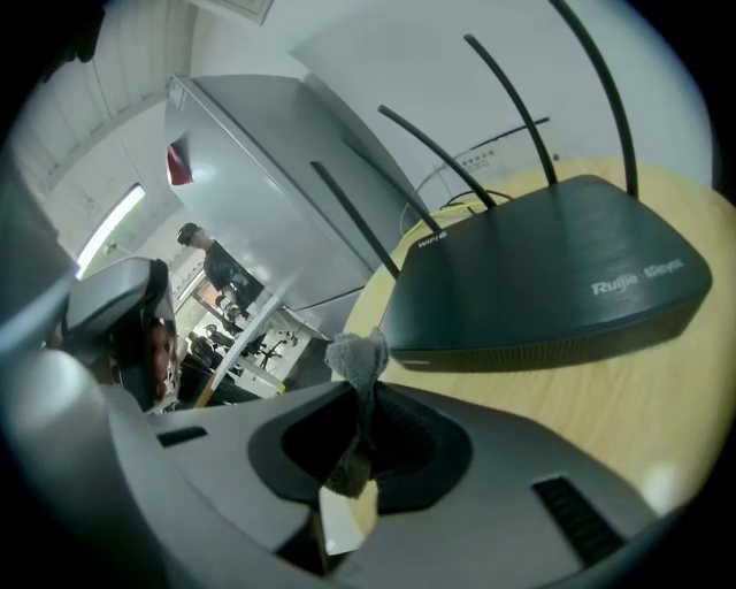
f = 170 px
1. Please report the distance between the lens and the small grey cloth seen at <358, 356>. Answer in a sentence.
I'd say 9.6 centimetres.
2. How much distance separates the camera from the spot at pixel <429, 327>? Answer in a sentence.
The camera is 12.9 centimetres from the spot at pixel <429, 327>.
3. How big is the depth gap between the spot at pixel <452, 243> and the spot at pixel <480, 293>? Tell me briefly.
Just about 6.3 centimetres.
